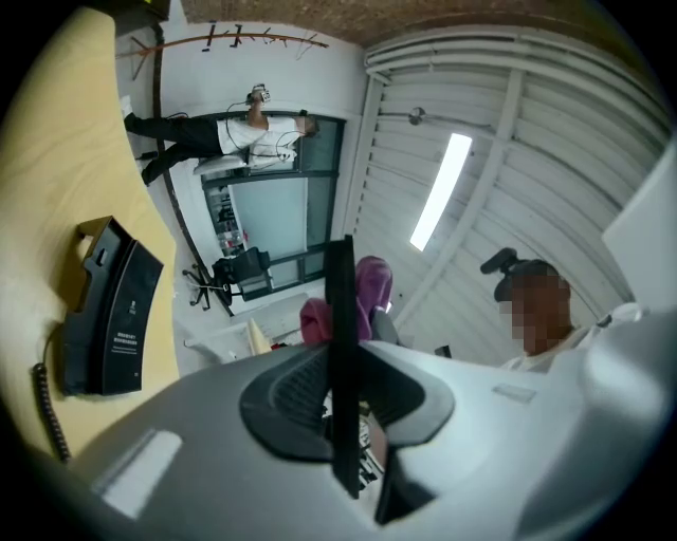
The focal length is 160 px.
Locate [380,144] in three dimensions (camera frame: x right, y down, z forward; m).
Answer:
(0.593, -1.807, 2.000)

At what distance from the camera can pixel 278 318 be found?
3.17m

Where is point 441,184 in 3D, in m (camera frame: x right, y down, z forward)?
(0.899, -0.723, 1.189)

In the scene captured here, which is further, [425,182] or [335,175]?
[335,175]

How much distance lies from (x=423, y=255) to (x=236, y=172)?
9.102 ft

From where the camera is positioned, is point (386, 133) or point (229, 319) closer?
point (386, 133)

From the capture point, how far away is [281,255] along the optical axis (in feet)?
10.34

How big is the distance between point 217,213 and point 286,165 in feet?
4.17

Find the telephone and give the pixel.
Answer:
(114, 314)

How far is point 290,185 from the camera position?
7.760ft

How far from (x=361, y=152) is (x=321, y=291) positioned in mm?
3214

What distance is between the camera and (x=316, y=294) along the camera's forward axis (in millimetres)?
4074

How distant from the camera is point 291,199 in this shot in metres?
2.53

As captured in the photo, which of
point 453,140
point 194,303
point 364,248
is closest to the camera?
point 453,140

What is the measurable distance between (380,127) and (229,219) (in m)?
2.68

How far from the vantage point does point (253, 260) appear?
2178mm

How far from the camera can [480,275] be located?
4.414ft

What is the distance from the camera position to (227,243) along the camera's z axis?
2235mm
